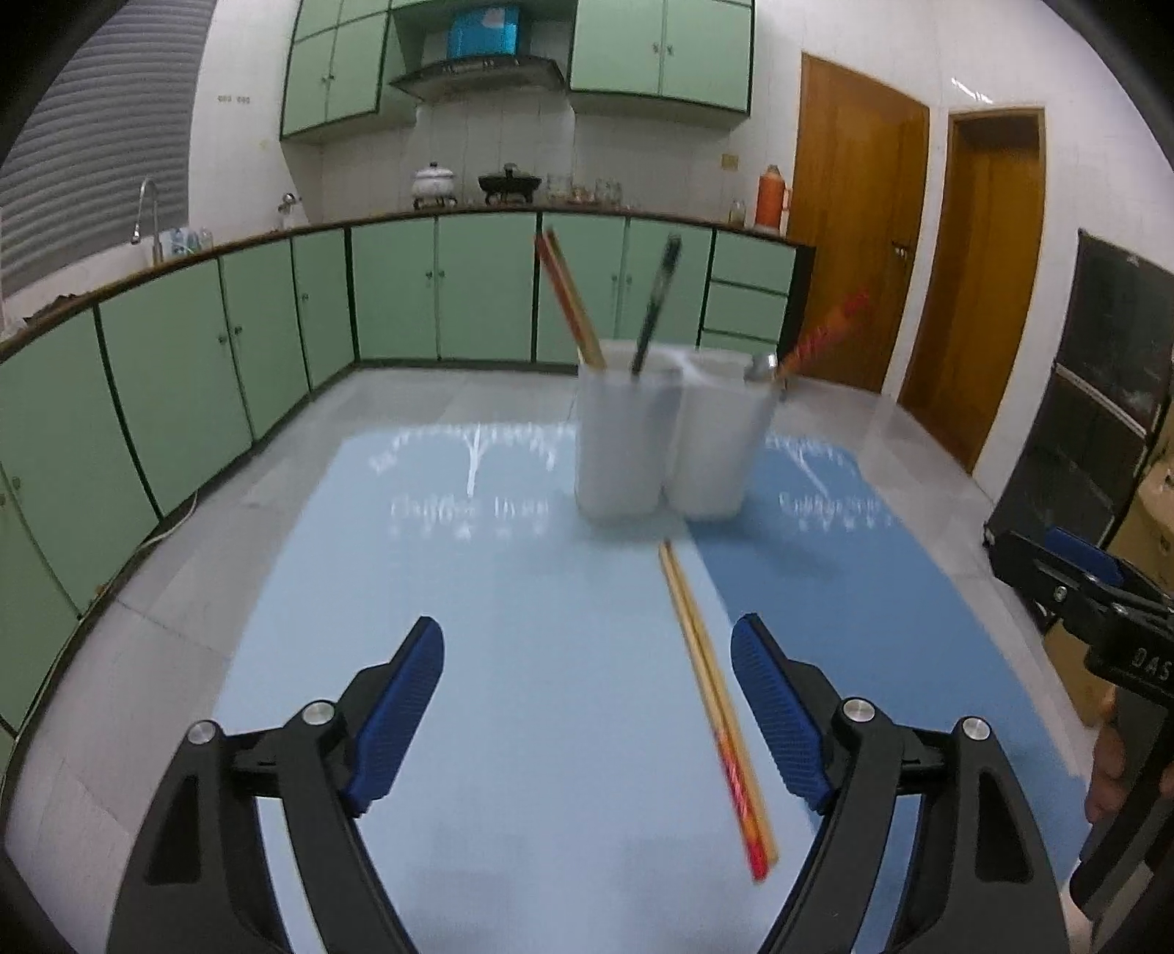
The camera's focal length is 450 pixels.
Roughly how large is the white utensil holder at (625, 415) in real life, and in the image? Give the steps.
Real size ~ 14.0 cm
Opposite edges: (620, 519), (632, 342)
Apparent size = sqrt((632 - 620)**2 + (519 - 342)**2) = 177 px
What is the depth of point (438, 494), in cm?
36.4
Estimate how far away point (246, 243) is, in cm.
101.4
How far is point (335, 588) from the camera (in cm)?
27.1
